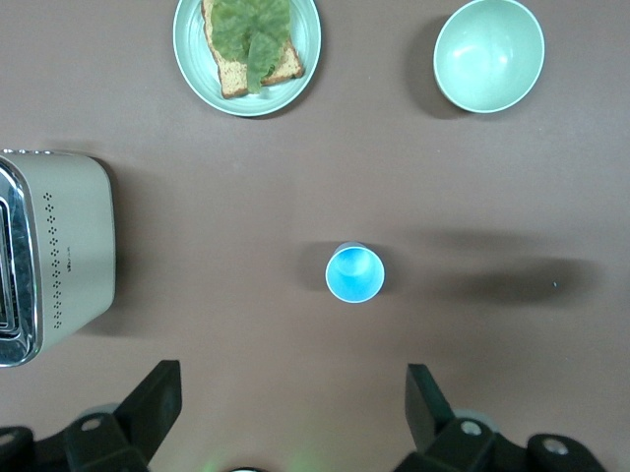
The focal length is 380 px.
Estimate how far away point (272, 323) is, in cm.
61.1
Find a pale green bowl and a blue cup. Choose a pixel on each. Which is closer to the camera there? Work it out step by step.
Pale green bowl: at (488, 56), depth ≈ 51.1 cm
Blue cup: at (355, 270), depth ≈ 57.7 cm
Comparison: 51.1 < 57.7
Answer: pale green bowl
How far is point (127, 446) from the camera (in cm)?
8.9
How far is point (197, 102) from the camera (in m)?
0.546
